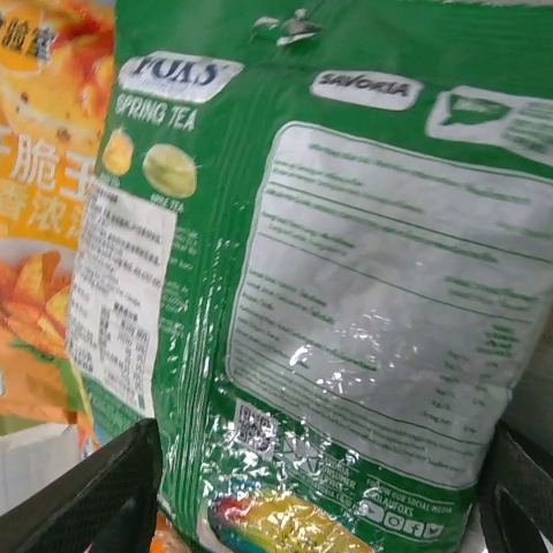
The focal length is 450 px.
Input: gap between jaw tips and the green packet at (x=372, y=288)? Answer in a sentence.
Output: The straight-line distance between the gripper tips and the green packet at (x=372, y=288) is 3.8 centimeters.
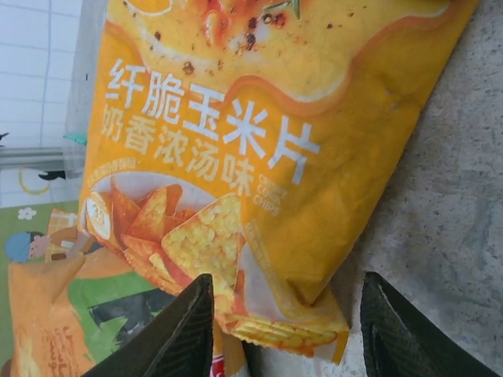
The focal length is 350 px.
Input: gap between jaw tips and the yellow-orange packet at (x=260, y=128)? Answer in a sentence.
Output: The straight-line distance between the gripper tips and the yellow-orange packet at (x=260, y=128) is 4.6 centimeters.
